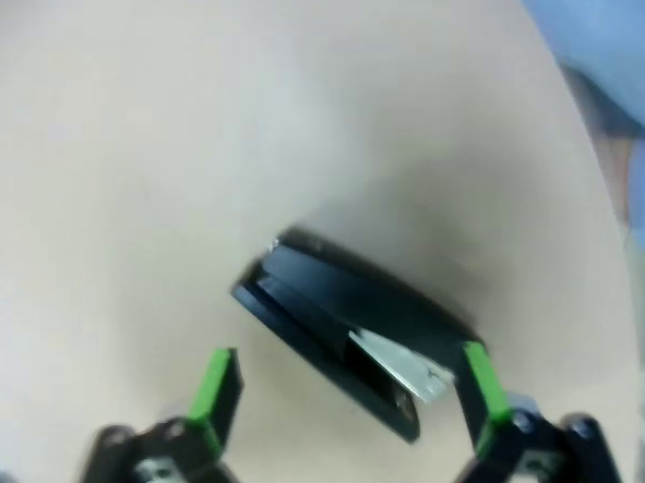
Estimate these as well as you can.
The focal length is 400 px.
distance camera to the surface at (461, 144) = 0.165 meters
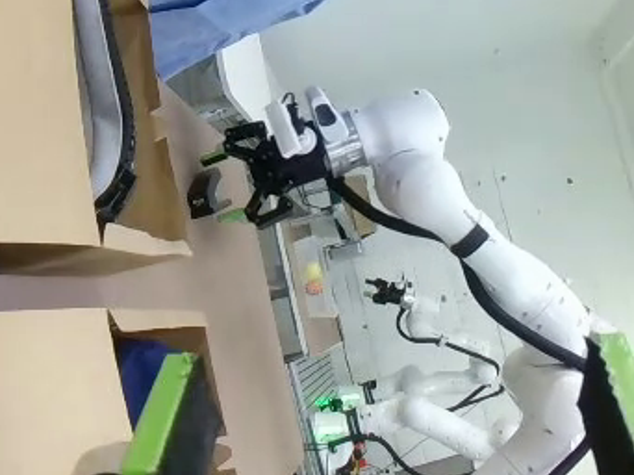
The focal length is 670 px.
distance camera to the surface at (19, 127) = 0.330 meters
